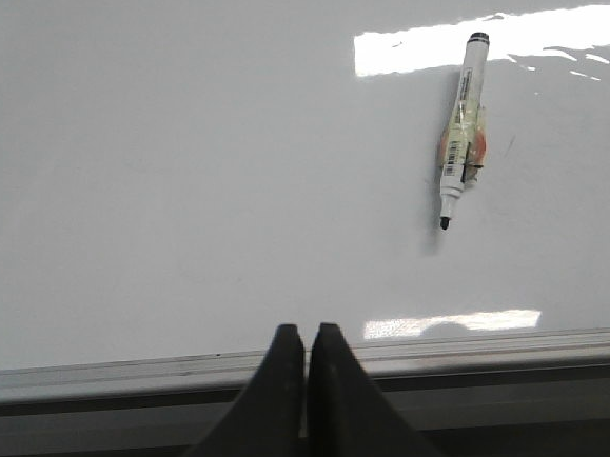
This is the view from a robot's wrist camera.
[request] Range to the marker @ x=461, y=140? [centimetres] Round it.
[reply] 33cm.
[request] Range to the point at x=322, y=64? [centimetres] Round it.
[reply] 37cm.
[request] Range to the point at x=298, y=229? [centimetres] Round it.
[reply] 34cm.
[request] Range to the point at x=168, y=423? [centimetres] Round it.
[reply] 33cm.
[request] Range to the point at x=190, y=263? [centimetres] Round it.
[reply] 34cm.
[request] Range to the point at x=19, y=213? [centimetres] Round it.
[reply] 35cm.
